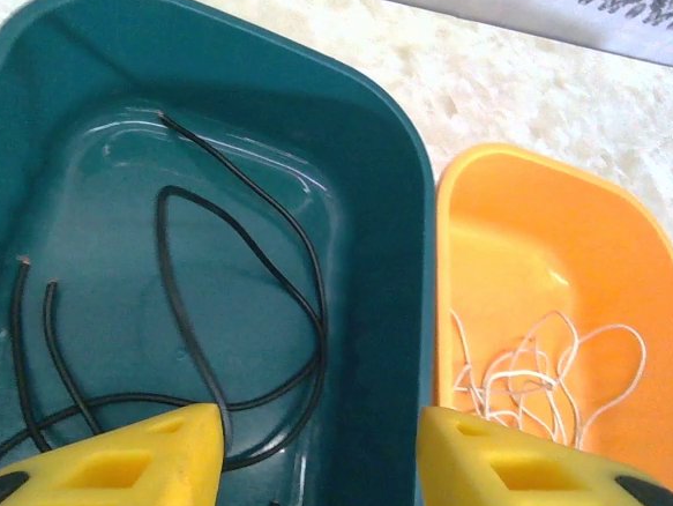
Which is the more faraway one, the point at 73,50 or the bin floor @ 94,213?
the bin floor @ 94,213
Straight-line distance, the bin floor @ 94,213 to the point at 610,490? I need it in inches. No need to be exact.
8 in
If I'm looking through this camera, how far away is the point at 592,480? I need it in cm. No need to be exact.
6 cm
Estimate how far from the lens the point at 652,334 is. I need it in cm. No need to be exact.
26 cm
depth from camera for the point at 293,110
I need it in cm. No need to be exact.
21 cm
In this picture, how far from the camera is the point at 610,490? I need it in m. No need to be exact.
0.06 m
